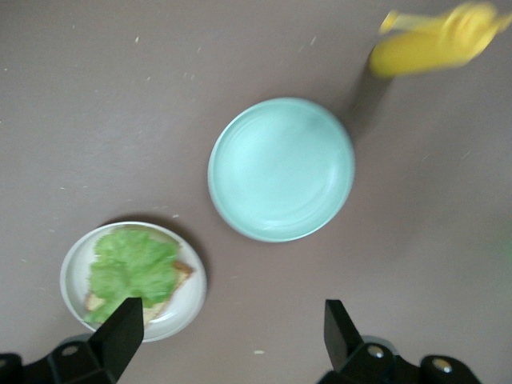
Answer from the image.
Starting from the middle of the photo, should the arm slide right or left to touch the yellow squeeze bottle at x=442, y=42?
right
If the yellow squeeze bottle at x=442, y=42 and the lettuce swapped places, would the yellow squeeze bottle at x=442, y=42 end up farther left in the picture?
yes
Of the two sideways gaps around the lettuce, is the gap to the left border the larger one?
no
